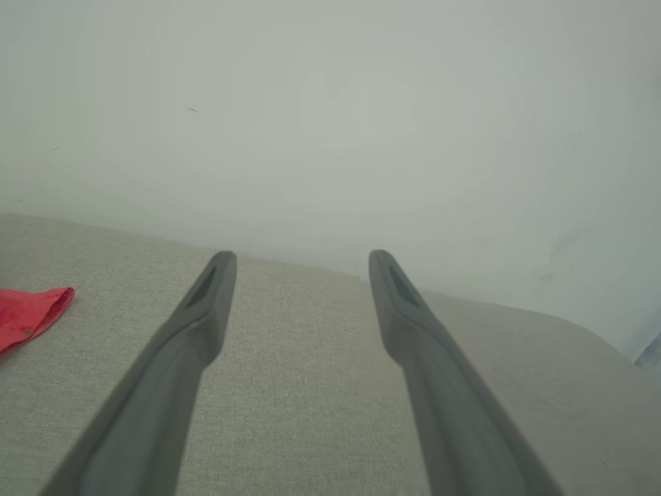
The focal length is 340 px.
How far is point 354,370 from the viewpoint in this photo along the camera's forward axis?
0.336 m

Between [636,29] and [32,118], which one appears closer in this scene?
[32,118]

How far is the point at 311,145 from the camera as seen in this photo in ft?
1.918

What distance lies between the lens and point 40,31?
44.1 centimetres

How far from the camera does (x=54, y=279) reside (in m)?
0.316

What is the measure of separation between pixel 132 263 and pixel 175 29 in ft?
1.165

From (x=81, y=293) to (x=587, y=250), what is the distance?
0.982 metres

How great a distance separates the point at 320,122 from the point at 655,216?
837 mm

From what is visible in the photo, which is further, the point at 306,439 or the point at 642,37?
the point at 642,37

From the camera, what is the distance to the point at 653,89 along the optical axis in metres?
0.654

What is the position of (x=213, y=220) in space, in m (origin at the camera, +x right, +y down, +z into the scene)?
(-0.217, -0.050, 0.613)

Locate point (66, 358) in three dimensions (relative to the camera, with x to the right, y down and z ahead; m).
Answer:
(-0.204, 0.086, 0.248)

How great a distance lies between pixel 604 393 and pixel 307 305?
412 mm

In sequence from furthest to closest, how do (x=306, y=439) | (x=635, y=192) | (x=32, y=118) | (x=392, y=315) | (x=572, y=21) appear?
(x=635, y=192)
(x=572, y=21)
(x=32, y=118)
(x=306, y=439)
(x=392, y=315)

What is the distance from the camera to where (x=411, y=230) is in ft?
2.284

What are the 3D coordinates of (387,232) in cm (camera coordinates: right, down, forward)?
(11.4, -3.1, 68.9)

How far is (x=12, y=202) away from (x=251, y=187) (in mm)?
413

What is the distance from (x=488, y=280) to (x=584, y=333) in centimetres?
20.6

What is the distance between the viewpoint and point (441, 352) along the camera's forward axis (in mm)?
70

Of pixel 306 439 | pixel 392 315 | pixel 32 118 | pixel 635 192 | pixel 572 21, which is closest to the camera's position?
pixel 392 315

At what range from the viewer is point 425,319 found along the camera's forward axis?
0.254 ft

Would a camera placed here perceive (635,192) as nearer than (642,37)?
No

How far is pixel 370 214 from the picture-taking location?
66.4cm
